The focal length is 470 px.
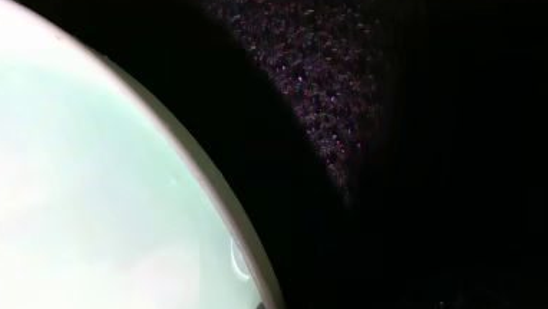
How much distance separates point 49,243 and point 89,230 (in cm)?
1.4

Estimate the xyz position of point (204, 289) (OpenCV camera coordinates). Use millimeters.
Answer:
(-16, 31, 105)

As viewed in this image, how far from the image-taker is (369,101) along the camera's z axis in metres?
0.086

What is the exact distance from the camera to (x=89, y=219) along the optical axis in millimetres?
113

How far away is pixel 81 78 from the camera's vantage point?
10.6cm

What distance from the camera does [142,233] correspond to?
0.109 m

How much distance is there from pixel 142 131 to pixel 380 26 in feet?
0.179

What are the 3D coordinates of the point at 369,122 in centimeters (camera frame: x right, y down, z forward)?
(1.8, -0.6, 8.7)

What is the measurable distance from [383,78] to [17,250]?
0.341 feet

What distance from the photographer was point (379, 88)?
0.279 ft

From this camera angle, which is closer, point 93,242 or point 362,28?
point 362,28

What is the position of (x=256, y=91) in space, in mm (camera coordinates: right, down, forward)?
(-3, -12, 91)

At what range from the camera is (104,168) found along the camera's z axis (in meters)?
0.109

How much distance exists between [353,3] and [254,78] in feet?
0.076

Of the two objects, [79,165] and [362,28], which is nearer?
[362,28]

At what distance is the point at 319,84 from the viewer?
0.089m

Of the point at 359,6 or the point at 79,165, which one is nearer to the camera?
the point at 359,6

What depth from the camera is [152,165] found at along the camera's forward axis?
0.342 ft

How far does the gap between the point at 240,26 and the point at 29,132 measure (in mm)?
60

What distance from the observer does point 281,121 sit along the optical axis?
0.090 metres
